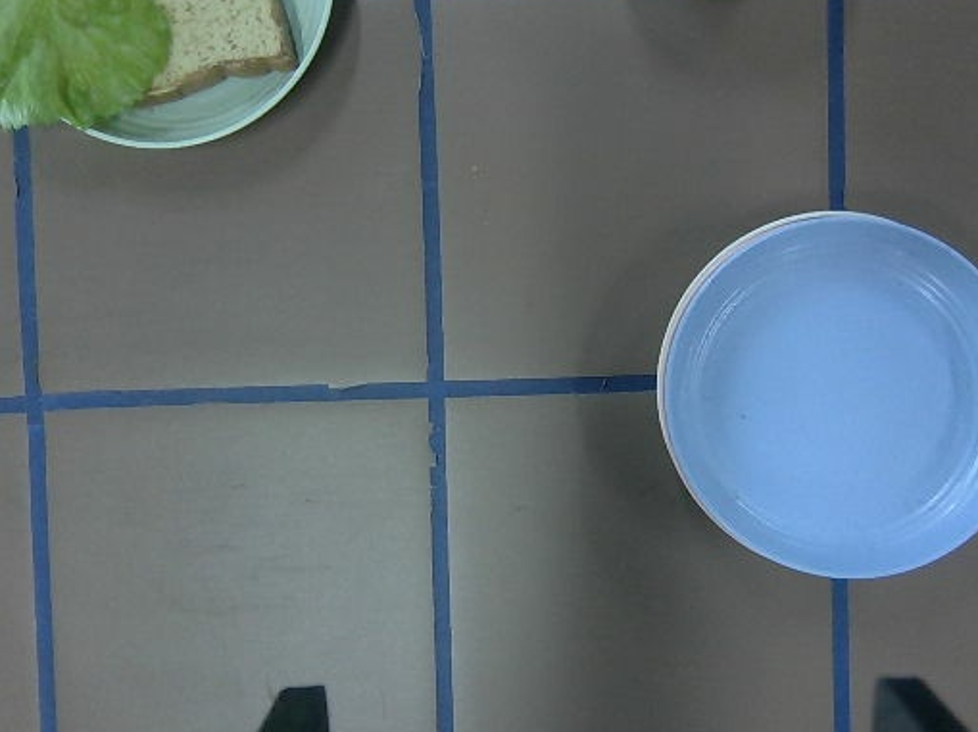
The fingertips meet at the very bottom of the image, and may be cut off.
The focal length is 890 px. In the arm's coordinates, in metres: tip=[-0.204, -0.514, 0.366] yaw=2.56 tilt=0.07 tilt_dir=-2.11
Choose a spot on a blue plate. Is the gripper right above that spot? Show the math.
Blue plate: pixel (848, 377)
Where the gripper would land: (549, 454)
Error right in the image ≈ 0.181 m
Error up in the image ≈ 0.046 m
Image right, in the arm's axes = (cos(yaw), sin(yaw)) = (cos(2.56), sin(2.56)) = (-0.836, 0.549)
Image up, in the arm's axes = (-sin(yaw), cos(yaw)) = (-0.549, -0.836)
Move = error right × image right + error up × image up = 0.181 × (-0.836, 0.549) + 0.046 × (-0.549, -0.836) = (-0.177, 0.061) m
New position = tip + move = (-0.204, -0.514) + (-0.177, 0.061) = (-0.381, -0.453) m
Distance to move = √((-0.177)² + 0.061²) = 0.187 m
Lined up (within 0.02 m)? 0.187 ≥ 0.02, so no
